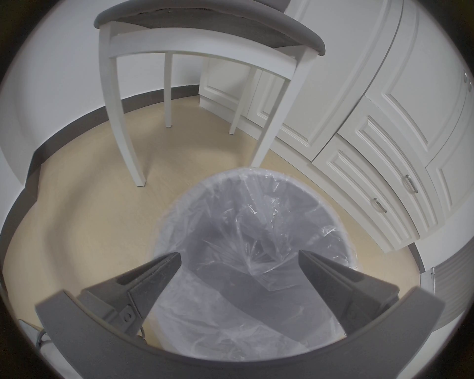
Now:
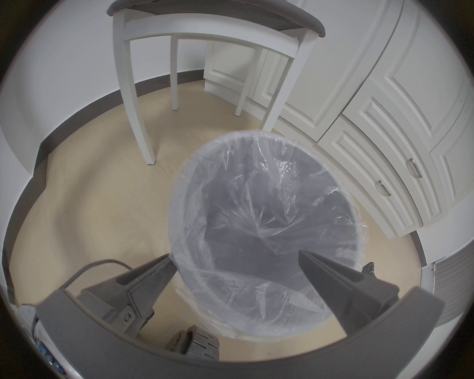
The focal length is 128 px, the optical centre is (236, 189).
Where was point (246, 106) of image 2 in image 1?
[241, 124]
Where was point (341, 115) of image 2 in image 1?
[336, 134]
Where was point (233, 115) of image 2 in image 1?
[228, 133]
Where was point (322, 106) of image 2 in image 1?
[316, 125]
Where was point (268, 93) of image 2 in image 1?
[263, 112]
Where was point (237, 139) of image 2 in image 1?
[222, 180]
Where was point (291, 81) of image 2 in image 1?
[287, 105]
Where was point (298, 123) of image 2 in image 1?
[292, 142]
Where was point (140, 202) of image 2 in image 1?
[129, 227]
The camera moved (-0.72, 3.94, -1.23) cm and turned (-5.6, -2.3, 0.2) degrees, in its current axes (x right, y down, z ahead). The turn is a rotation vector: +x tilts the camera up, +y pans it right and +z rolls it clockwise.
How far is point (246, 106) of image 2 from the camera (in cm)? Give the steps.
Match in image 1: (241, 124)
Lens distortion: too large to triangulate
Estimated depth ≈ 64.3 cm
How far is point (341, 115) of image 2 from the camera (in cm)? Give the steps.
Match in image 1: (336, 134)
Lens distortion: too large to triangulate
Estimated depth ≈ 37.7 cm
